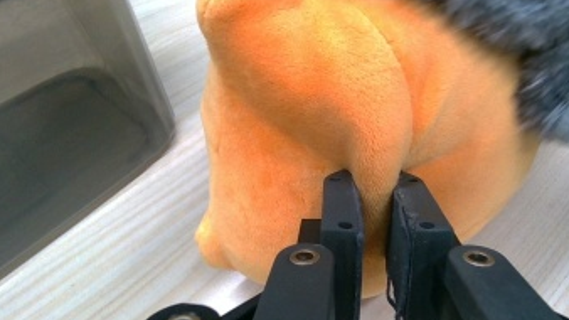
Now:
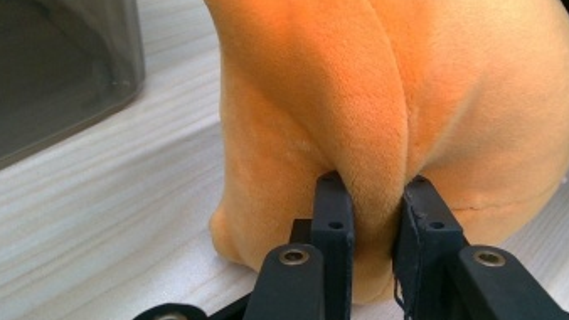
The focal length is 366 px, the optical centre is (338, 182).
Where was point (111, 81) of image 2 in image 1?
[148, 135]
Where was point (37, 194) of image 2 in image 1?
[100, 243]
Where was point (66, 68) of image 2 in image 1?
[112, 130]
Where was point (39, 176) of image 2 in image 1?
[100, 227]
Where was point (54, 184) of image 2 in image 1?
[112, 233]
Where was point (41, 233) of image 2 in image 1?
[105, 276]
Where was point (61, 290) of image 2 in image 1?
out of view
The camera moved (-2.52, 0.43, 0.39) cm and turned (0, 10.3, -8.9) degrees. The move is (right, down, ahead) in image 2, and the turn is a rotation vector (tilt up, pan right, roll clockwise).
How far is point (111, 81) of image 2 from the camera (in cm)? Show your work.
In image 1: (148, 135)
Lens distortion: small
Without the rotation = (148, 135) rotated by (0, -10.3, 8.9) degrees = (66, 92)
Parallax in x = 66 - 111 = -45 px
Pixels from centre = 66 - 338 = -272 px
Depth = (focal length × move right - pixels from centre × move ahead) / parallax = (366 × (-2.52) - (-272) × 0.39) / (-45) = (-922.32 - (-106.08)) / (-45) = -816.24 / (-45) = 18.1 cm
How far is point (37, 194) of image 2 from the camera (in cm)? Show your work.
In image 1: (100, 243)
Lens distortion: small
Without the rotation = (100, 243) rotated by (0, -10.3, 8.9) degrees = (-15, 203)
Parallax in x = -15 - 37 = -52 px
Pixels from centre = -15 - 338 = -353 px
Depth = (focal length × move right - pixels from centre × move ahead) / parallax = (366 × (-2.52) - (-353) × 0.39) / (-52) = (-922.32 - (-137.67)) / (-52) = -784.65 / (-52) = 15.1 cm
